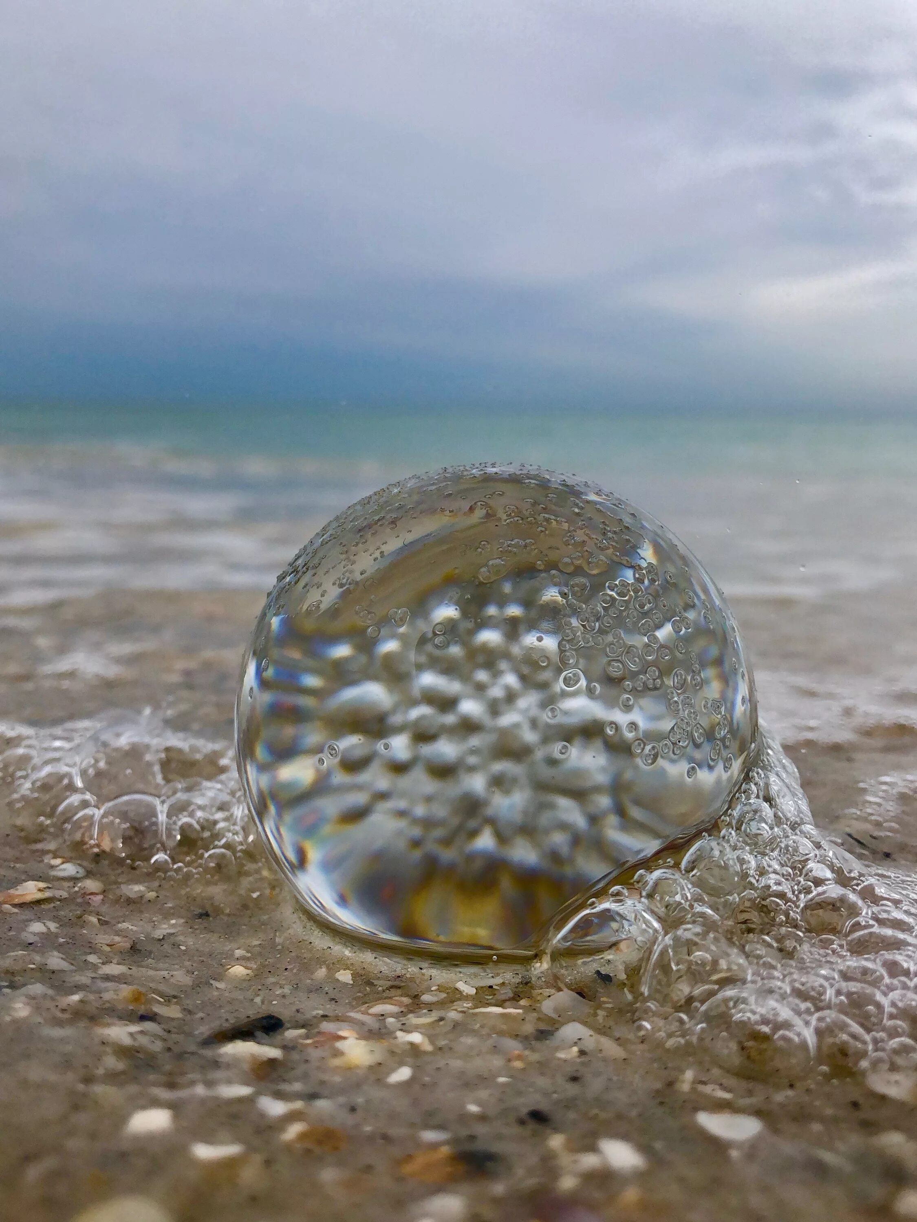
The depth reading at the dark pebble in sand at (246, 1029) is 192 mm.
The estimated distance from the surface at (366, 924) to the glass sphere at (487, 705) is 40 mm.
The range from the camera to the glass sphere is 210 mm.
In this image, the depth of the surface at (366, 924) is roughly 217 mm.
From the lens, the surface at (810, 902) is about 222 mm away.
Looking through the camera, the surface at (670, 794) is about 214 mm away.
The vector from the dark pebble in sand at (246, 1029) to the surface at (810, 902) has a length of 92 mm.
